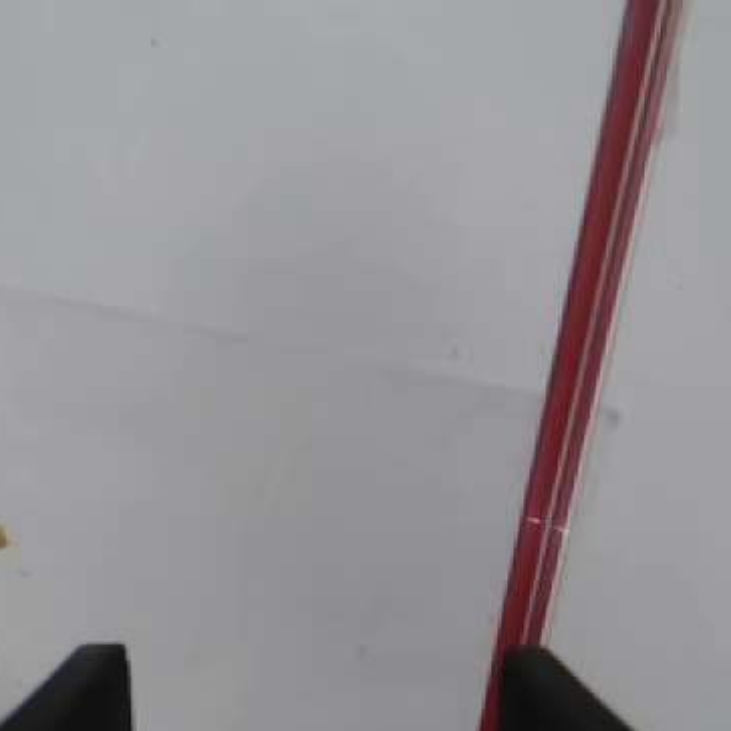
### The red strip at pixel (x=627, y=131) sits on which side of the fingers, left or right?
right

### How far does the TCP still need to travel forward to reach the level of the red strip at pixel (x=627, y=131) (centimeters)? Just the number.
11.6

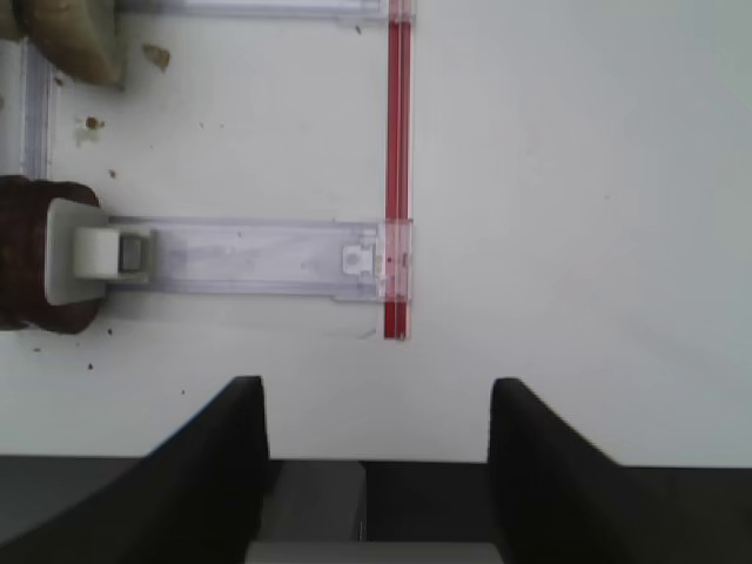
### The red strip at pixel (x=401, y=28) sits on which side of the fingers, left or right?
right

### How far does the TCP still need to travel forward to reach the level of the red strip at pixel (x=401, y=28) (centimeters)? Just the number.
18.9

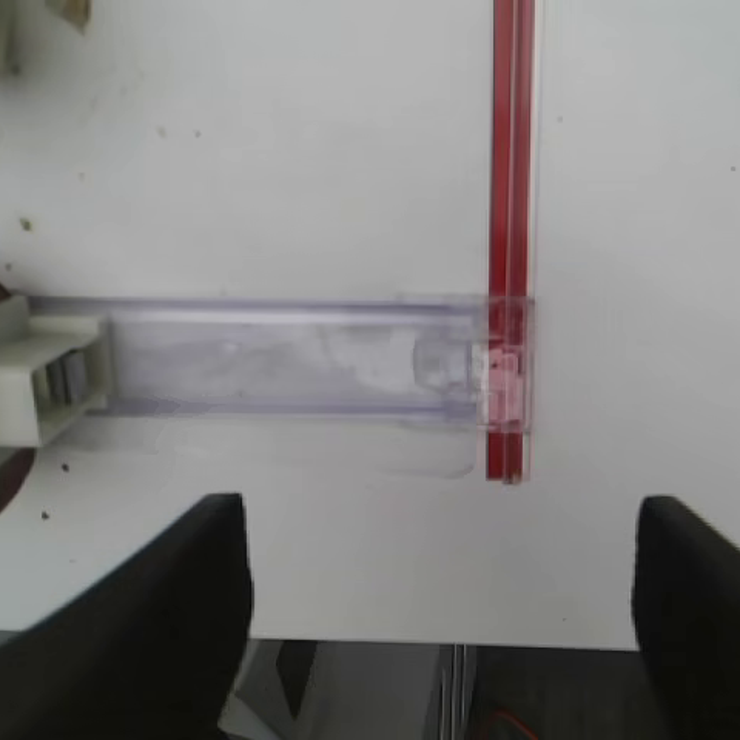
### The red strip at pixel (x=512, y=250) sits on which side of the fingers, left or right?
right

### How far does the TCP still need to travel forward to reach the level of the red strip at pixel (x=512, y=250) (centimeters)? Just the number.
9.6

